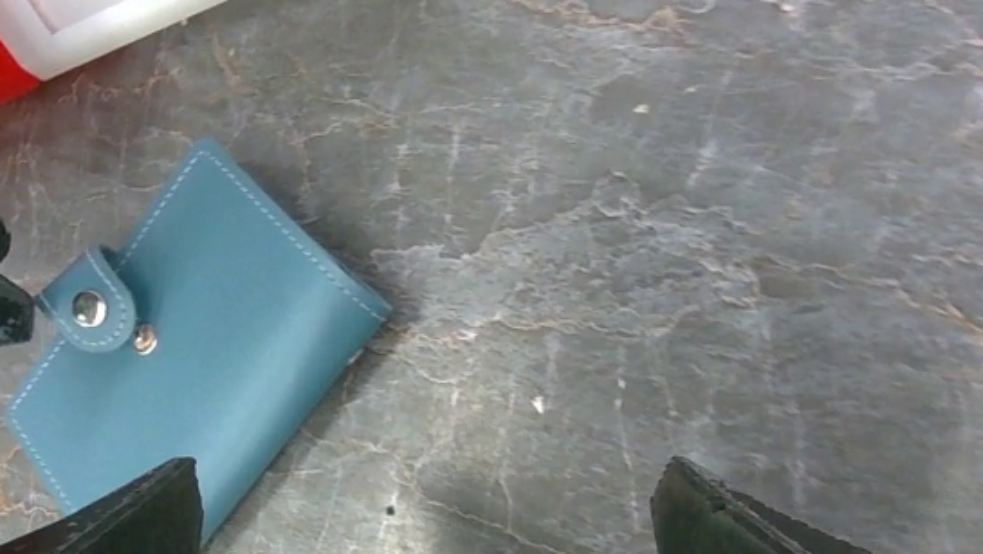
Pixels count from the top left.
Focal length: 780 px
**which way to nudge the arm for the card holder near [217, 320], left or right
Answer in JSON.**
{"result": "left"}

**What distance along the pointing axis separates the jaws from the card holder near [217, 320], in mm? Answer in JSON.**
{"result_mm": 59}

